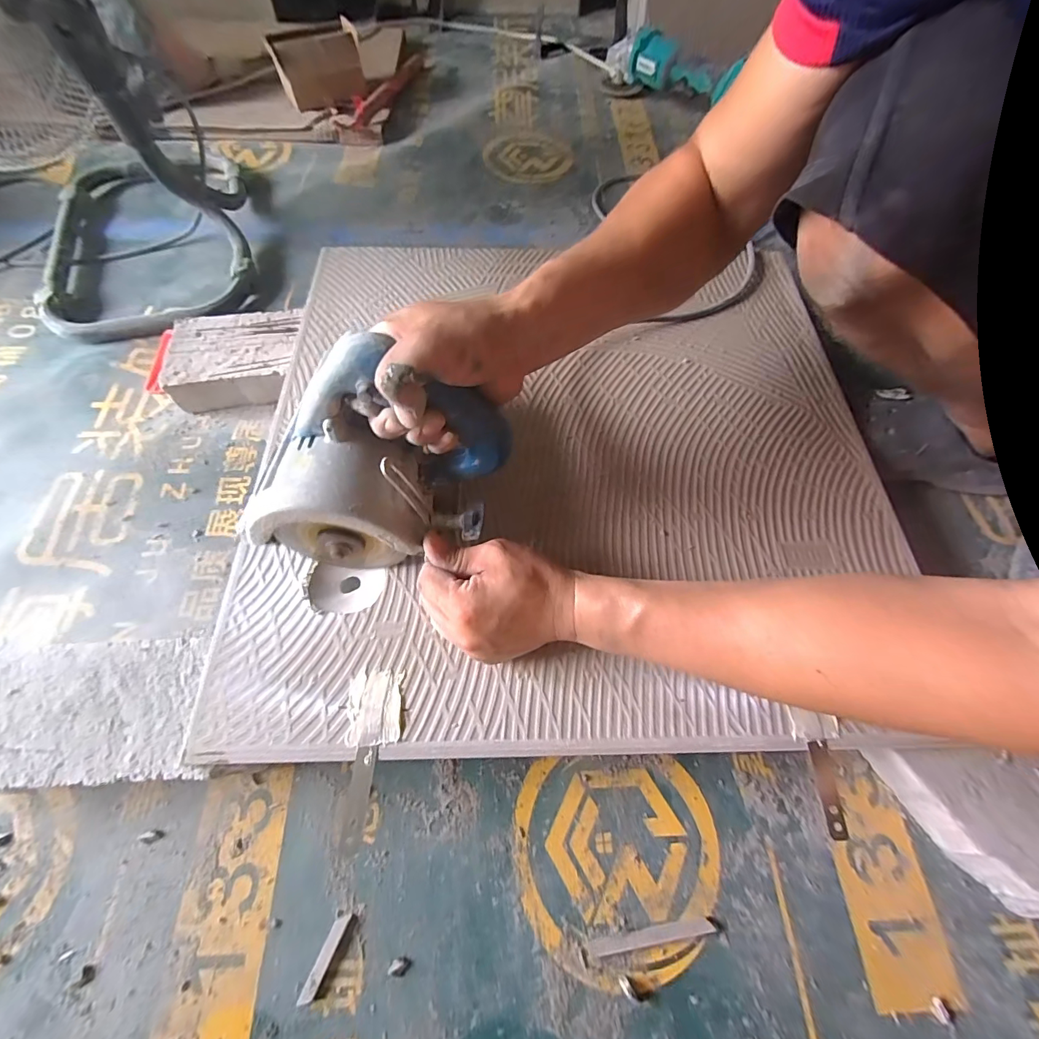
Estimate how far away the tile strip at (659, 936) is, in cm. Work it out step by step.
Edge pixels: (583, 952), (718, 924)
True span ~ 10.0 cm
Span in pixels = sqrt((718 - 583)**2 + (952 - 924)**2) = 138 px
Focal length ~ 440 px
Depth = focal length * true span / span in pixels = 440 * 10.0 / 138 = 31.9 cm
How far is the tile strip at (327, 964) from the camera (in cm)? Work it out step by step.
Edge pixels: (350, 912), (302, 1007)
True span ~ 7.5 cm
Span in pixels = sqrt((350 - 302)**2 + (1007 - 912)**2) = 106 px
Depth = focal length * true span / span in pixels = 440 * 7.5 / 106 = 31.1 cm
